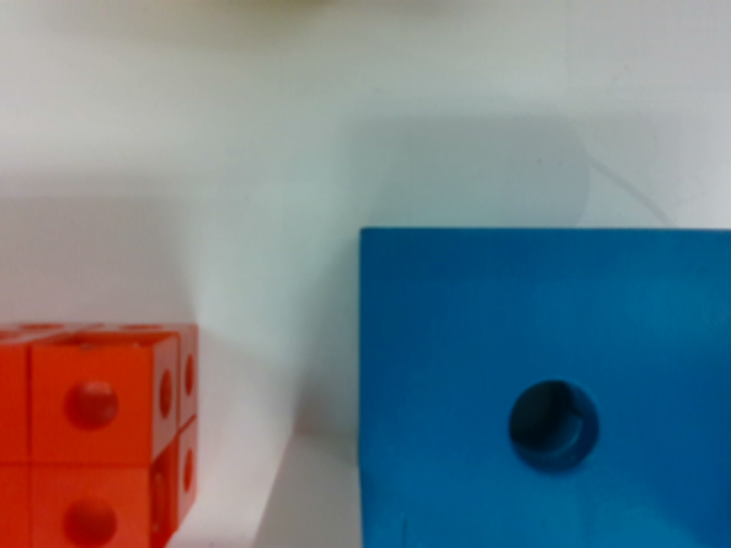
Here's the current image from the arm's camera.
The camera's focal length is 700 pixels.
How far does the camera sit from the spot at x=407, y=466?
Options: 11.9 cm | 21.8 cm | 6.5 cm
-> 11.9 cm
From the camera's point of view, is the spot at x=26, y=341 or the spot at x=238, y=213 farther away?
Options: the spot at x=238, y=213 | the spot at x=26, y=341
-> the spot at x=238, y=213
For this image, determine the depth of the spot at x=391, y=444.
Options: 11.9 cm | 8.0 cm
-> 11.9 cm
